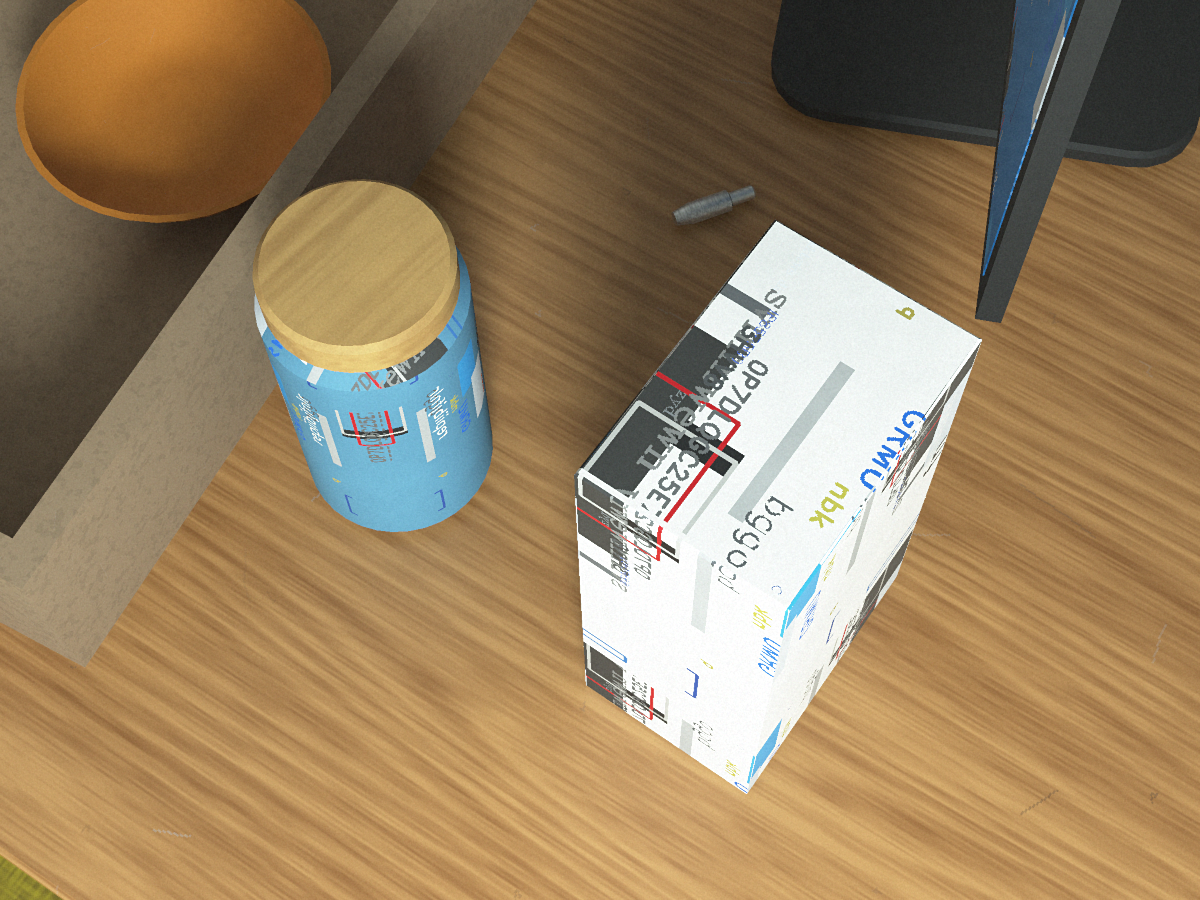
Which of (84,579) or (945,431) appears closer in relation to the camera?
(945,431)

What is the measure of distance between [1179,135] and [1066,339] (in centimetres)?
9.9

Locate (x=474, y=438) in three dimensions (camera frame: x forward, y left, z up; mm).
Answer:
(633, 43, 4)

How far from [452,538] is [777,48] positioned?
24.2 centimetres

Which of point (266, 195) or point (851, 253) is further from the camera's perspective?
point (851, 253)

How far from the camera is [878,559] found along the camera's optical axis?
575 mm

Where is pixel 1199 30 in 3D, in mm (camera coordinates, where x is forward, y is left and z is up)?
(744, -241, 168)

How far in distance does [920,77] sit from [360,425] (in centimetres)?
29.1

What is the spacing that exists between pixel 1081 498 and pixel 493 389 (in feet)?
0.714

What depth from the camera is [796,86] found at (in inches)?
28.93

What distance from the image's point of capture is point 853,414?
0.488 metres

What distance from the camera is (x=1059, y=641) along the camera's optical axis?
64.4 cm

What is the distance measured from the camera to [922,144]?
73.4 centimetres

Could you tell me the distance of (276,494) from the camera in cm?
67.2

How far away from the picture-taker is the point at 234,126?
0.733 m

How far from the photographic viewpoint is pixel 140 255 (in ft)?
2.338

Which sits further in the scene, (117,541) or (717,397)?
(117,541)
